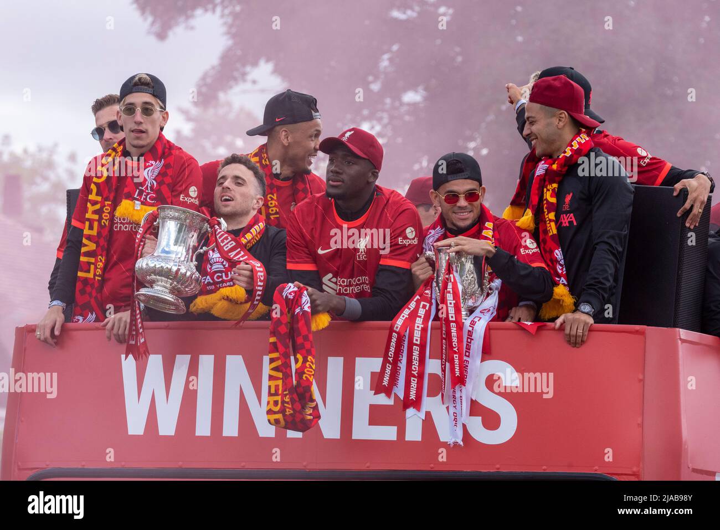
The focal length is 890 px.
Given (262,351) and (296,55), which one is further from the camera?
(296,55)

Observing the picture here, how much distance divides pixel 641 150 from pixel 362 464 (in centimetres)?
251

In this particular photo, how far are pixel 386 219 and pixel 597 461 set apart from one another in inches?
67.5

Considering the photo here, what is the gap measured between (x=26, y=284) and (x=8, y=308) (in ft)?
2.37

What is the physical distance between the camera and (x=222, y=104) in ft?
65.8

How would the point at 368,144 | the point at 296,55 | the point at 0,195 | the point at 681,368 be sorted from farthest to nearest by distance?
the point at 0,195 > the point at 296,55 > the point at 368,144 > the point at 681,368

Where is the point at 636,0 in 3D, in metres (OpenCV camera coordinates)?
(4.57, -4.38, 14.73)

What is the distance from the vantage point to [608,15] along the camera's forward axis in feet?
47.1

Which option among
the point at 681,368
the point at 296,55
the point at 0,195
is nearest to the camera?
the point at 681,368

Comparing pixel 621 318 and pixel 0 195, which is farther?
pixel 0 195

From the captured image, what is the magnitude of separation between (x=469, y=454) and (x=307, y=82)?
1286cm

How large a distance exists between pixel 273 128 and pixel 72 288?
1911 mm

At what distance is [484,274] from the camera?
478 centimetres

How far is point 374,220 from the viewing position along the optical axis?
501 centimetres

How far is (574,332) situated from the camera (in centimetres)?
439

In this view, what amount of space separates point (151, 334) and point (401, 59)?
11907 mm

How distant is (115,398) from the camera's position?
16.3 ft

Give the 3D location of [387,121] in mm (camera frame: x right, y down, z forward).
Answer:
(497, -2550, 15820)

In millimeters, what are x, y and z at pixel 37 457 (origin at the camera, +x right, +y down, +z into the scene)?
(-1818, 1085, 5023)

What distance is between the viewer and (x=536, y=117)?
197 inches

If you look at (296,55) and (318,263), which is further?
(296,55)

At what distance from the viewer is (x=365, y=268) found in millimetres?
4965
